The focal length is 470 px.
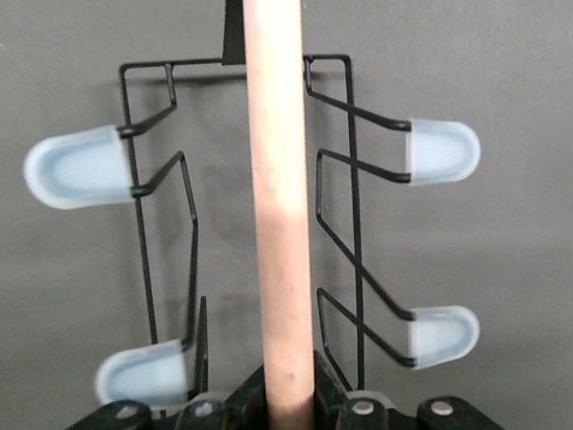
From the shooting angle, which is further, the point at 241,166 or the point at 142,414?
the point at 241,166

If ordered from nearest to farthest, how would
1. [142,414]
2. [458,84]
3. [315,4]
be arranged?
[142,414] → [315,4] → [458,84]

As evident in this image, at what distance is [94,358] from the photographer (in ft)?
1.030

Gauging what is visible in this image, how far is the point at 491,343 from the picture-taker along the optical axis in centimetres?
36.2

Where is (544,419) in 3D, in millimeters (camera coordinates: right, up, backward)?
(223, -177, -381)

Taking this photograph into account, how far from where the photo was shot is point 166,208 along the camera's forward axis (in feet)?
1.012

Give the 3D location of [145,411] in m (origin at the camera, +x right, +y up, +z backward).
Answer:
(-0.034, -0.047, -0.114)

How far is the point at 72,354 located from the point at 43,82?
17.0 centimetres

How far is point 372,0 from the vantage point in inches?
12.24

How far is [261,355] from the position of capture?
12.96 inches

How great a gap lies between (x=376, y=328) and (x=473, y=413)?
0.240 metres

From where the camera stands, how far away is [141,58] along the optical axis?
0.966 feet

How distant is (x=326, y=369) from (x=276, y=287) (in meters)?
0.038

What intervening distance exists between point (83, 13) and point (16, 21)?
3.6 cm

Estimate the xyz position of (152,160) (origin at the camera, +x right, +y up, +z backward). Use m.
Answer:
(-0.084, 0.034, -0.303)

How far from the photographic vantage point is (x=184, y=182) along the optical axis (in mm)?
307

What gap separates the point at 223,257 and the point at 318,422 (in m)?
0.200

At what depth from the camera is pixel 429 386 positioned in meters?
0.357

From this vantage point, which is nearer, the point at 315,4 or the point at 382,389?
the point at 315,4

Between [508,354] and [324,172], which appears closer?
[324,172]

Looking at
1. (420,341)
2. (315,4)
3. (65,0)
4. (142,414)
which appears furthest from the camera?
(315,4)

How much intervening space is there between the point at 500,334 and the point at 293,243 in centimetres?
30.7

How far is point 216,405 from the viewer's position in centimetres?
11.9
